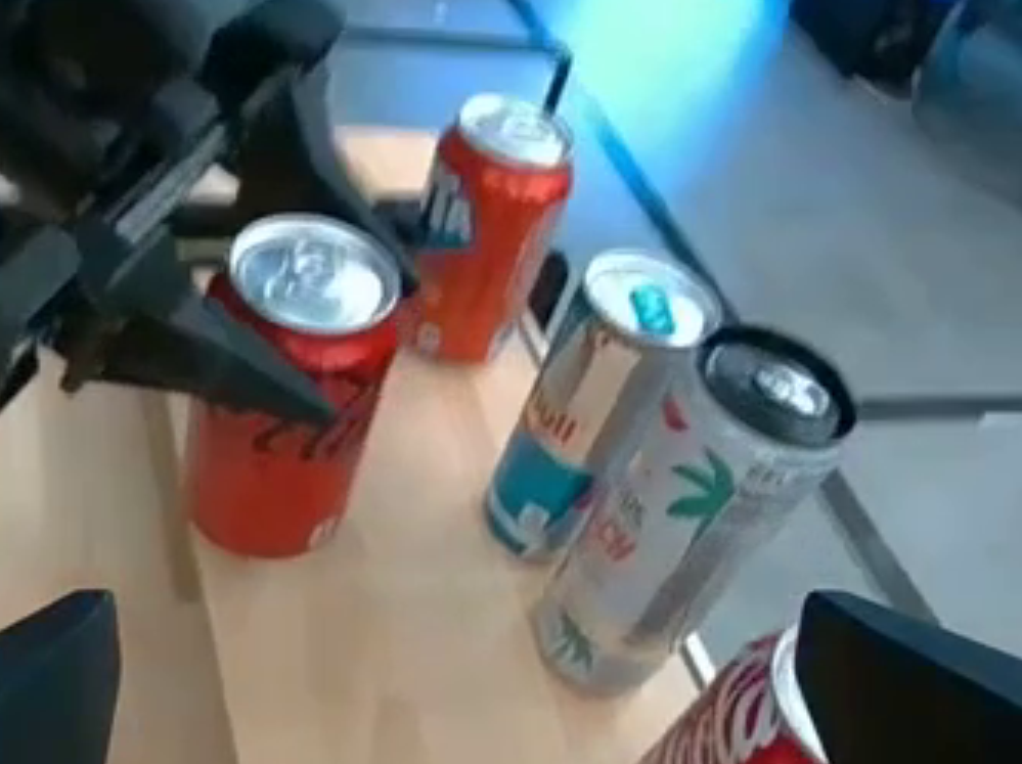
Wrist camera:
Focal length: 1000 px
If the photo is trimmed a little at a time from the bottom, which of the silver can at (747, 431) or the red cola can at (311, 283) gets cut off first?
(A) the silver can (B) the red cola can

A

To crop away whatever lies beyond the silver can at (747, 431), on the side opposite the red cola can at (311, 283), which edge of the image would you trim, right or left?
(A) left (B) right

B

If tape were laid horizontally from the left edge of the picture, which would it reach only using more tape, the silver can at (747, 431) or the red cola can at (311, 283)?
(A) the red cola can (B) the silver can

B

